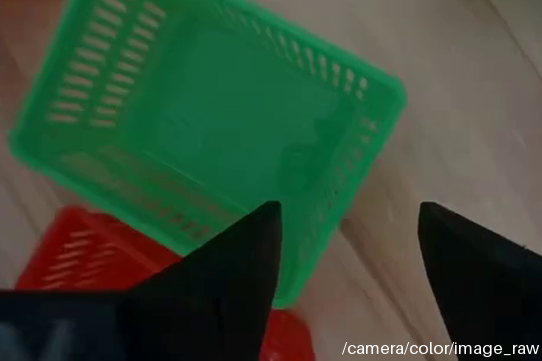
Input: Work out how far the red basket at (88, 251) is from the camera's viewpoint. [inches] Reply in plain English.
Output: Looks like 7.7 inches.
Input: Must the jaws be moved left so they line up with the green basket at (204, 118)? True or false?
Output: true
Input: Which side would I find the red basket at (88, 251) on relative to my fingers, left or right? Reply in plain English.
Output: From what I can see, left.
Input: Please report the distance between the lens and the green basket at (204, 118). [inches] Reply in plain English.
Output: I'd say 8.7 inches.
